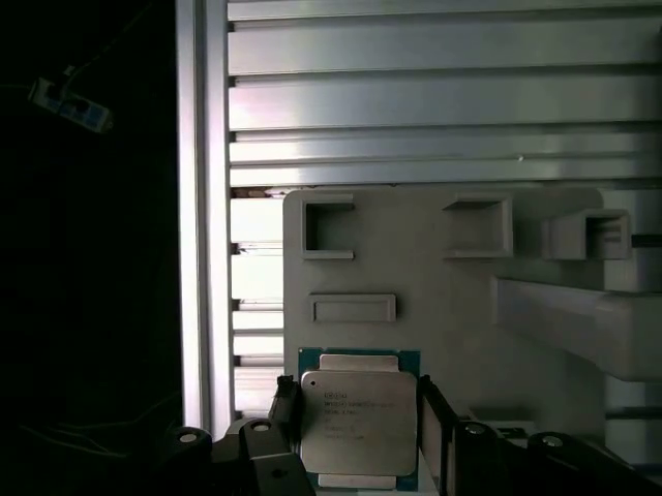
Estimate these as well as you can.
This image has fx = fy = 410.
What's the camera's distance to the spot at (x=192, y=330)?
29.0 cm

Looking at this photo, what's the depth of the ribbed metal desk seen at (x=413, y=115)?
28.5 cm

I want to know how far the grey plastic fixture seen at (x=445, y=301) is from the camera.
27.8 cm

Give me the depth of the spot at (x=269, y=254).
29.1 cm

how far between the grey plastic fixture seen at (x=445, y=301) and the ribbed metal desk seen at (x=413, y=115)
13.1 cm

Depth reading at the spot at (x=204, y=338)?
29.2 cm

